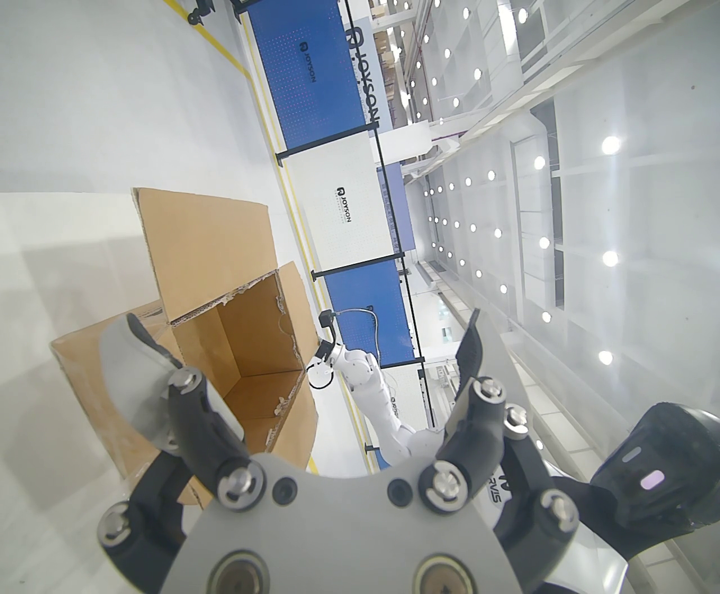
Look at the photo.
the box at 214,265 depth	0.32m
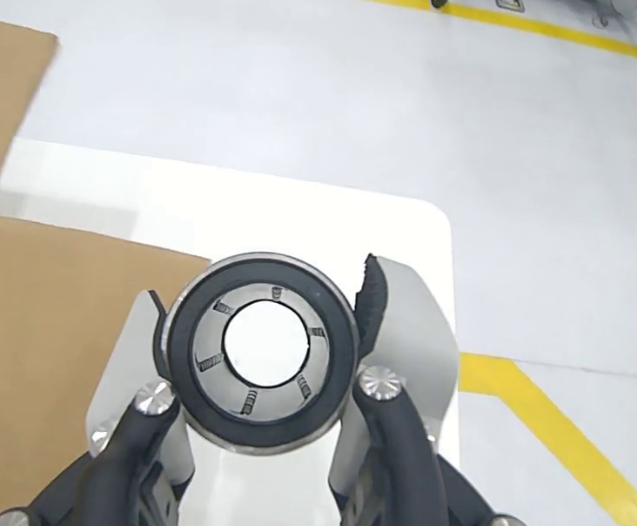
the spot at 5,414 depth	0.16m
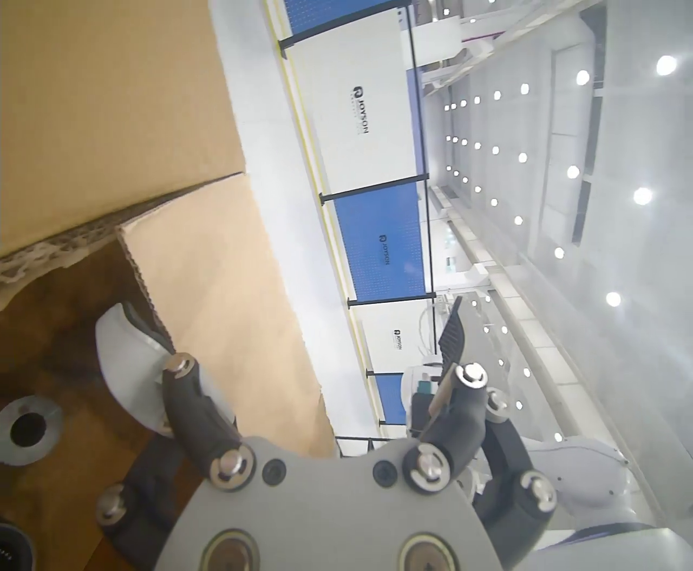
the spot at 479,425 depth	0.07m
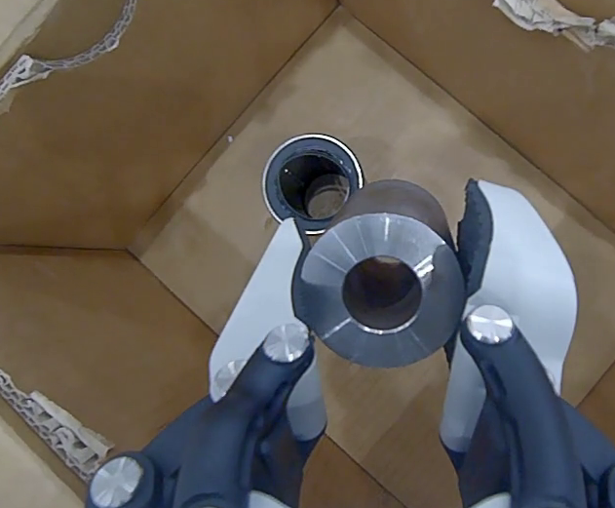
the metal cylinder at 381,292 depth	0.11m
